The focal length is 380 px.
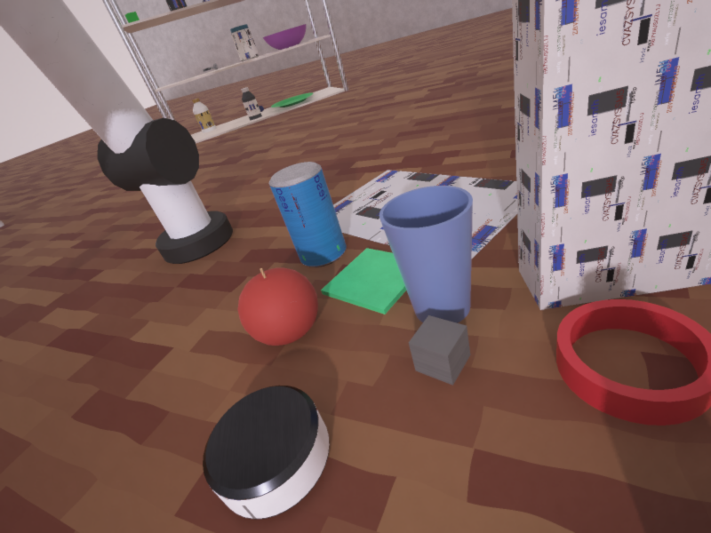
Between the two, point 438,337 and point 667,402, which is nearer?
point 667,402

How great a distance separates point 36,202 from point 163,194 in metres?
1.20

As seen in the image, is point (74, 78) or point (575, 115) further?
point (74, 78)

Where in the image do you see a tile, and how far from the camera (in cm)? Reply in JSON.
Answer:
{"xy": [369, 282], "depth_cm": 42.7}

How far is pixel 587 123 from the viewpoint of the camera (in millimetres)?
246

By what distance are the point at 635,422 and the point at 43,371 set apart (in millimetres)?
603

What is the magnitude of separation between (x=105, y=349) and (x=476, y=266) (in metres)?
0.46

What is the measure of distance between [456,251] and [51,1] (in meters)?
0.53

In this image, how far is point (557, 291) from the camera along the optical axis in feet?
1.06

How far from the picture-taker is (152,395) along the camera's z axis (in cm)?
37.5

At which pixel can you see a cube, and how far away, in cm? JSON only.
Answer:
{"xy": [440, 349], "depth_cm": 28.5}

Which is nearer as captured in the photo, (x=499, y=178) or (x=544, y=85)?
(x=544, y=85)

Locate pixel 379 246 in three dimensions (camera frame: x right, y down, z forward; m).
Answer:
(0.032, -0.026, 0.498)

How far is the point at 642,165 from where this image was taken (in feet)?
0.85

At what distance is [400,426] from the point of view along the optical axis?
0.913ft

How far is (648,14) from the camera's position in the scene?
0.21 m

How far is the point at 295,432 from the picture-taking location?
25.6cm

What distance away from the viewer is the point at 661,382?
256mm

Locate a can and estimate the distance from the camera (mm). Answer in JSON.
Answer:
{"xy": [308, 213], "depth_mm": 448}

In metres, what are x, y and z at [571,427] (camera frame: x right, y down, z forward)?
(0.141, 0.106, 0.247)
